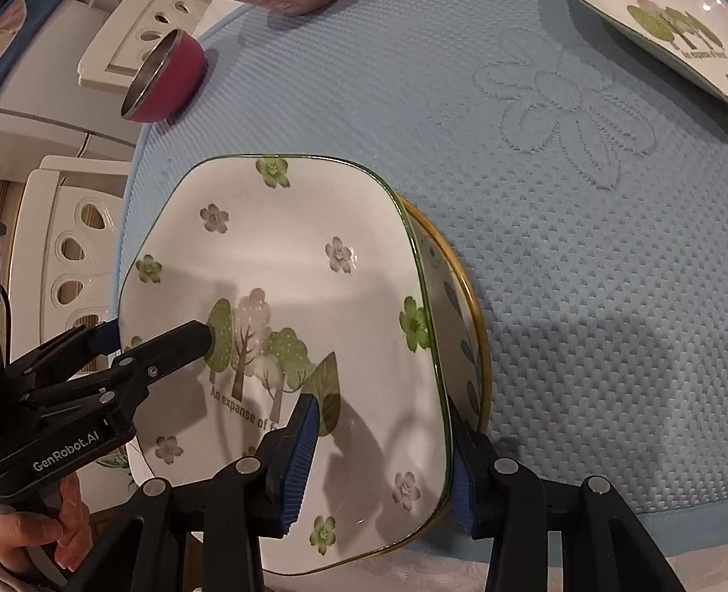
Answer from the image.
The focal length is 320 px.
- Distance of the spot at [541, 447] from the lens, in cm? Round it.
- Roughly 10 centimeters.
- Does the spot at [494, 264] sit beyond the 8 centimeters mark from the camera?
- yes
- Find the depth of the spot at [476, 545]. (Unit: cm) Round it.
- Looks like 10 centimeters.
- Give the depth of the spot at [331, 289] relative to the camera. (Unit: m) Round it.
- It's roughly 0.12 meters from the lens.
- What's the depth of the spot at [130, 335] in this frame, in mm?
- Estimated at 143 millimeters.
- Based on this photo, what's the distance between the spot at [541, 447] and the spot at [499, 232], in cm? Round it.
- approx 9 centimeters
